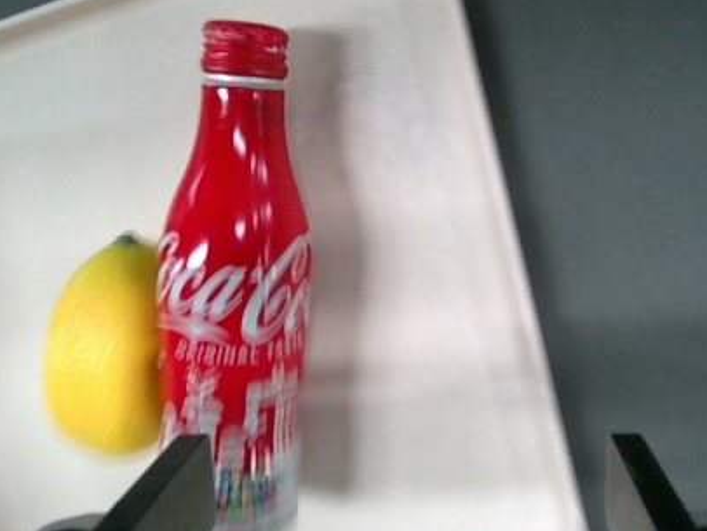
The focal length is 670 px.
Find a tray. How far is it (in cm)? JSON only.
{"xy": [455, 373], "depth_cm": 26.5}
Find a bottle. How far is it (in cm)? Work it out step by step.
Position in the image: (235, 356)
Edges: (159, 281), (309, 288)
Size in the image = sqrt((309 - 159)^2 + (288 - 281)^2) = 150 px
True size: about 5.0 cm
Distance = focal length * true size / size in the image = 670 * 5.0 / 150 = 22.3 cm
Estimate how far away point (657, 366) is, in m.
0.250
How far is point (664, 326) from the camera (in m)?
0.248
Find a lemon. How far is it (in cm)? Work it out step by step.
Position in the image: (103, 347)
Edges: (98, 254), (103, 454)
Size in the image = sqrt((103 - 98)^2 + (454 - 254)^2) = 200 px
True size: about 7.4 cm
Distance = focal length * true size / size in the image = 670 * 7.4 / 200 = 24.8 cm
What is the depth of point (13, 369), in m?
0.305
